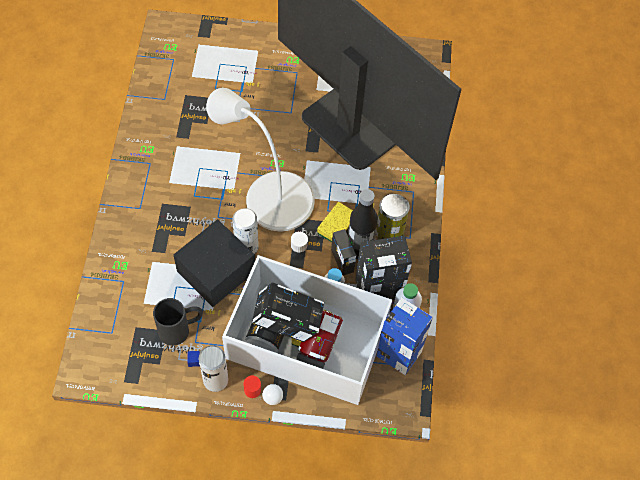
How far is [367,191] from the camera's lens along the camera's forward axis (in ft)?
6.75

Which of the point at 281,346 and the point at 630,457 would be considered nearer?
the point at 281,346

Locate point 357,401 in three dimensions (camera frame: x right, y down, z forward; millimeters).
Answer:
(78, 336, 2061)

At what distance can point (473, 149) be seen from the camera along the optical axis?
10.738 ft

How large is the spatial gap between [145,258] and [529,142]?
1567mm

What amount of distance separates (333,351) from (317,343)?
103 millimetres

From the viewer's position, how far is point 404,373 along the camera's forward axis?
6.915 ft

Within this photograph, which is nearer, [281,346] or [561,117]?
[281,346]

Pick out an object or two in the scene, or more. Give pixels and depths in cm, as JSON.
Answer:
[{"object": "jar", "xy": [321, 341], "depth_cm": 203.9}, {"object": "sponge", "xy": [335, 221], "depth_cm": 225.8}]

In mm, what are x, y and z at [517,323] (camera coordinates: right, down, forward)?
(594, 251, 2978)

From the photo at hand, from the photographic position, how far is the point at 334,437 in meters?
2.79

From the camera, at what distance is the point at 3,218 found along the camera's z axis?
3093 millimetres

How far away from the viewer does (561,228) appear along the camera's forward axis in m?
3.14

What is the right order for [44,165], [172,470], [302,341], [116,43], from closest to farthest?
[302,341]
[172,470]
[44,165]
[116,43]

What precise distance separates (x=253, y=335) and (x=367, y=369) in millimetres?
254

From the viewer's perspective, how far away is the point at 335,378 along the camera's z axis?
1.99 metres

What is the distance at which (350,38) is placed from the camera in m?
2.16

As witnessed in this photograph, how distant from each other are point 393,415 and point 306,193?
55.9 cm
